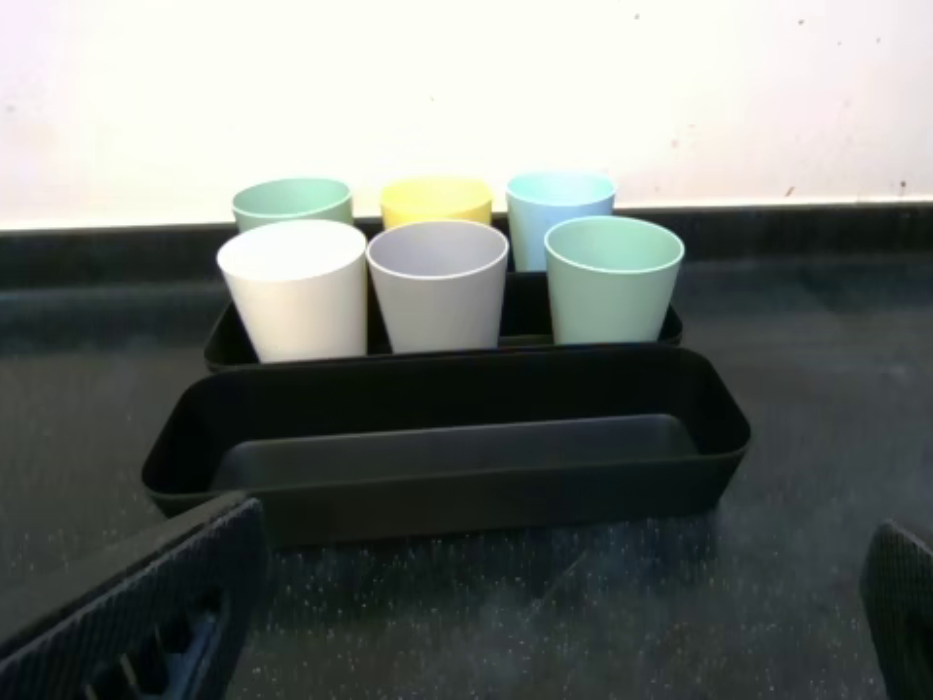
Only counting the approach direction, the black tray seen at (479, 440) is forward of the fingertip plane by 0.203 m.
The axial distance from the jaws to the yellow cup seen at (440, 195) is 0.352 m.
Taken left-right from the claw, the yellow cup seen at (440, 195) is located 0.085 m to the left.
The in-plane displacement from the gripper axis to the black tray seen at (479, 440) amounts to 0.041 m to the left and 0.115 m down.
